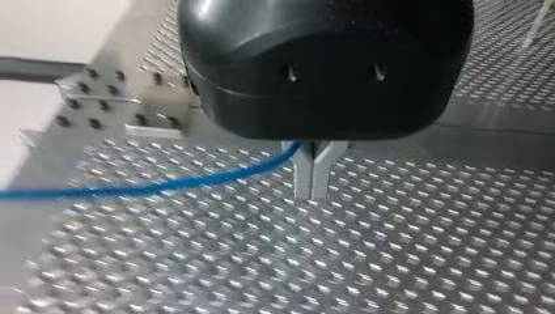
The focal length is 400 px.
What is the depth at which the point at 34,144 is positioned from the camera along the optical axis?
13.79 inches

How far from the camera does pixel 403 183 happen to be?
361 mm

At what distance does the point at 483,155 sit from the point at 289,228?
0.229m

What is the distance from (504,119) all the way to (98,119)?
440 mm

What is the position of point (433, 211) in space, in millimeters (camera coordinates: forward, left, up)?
(338, -129, -36)

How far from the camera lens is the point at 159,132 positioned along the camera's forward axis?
1.241ft

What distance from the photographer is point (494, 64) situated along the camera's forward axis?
0.569 m

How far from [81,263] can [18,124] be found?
0.231 meters

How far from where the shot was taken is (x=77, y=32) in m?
0.549

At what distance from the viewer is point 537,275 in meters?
0.297

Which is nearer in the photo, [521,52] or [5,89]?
[5,89]

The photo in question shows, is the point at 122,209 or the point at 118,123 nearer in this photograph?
the point at 122,209

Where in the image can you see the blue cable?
[164, 187]

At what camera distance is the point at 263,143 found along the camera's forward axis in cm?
38.4

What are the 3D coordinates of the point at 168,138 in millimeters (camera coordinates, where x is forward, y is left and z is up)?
(375, 107, 30)

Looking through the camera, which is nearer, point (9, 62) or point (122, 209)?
point (122, 209)

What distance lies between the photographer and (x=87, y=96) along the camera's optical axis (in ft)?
1.349

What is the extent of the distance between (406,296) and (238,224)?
13.1 cm
